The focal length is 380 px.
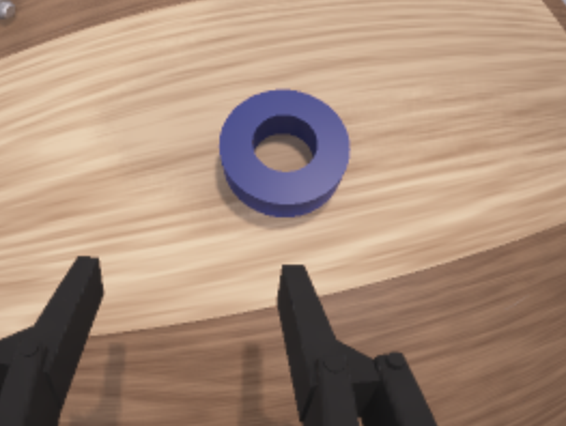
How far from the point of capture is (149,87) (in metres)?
0.215

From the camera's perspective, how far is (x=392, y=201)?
19.8 cm

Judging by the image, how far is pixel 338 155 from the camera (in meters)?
0.183

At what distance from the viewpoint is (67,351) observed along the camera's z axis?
77mm

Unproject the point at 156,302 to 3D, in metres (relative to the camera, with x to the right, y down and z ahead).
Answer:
(-0.060, 0.044, 0.174)

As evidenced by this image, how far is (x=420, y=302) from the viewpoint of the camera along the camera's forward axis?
0.183 meters

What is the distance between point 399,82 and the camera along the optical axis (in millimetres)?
224

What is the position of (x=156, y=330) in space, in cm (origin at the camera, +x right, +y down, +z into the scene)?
(-6.0, 5.7, 17.1)

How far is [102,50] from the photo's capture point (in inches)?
8.88

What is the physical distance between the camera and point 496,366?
17.3cm

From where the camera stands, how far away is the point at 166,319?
17.2 cm

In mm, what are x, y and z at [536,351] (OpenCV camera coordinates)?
(146, 76, 176)
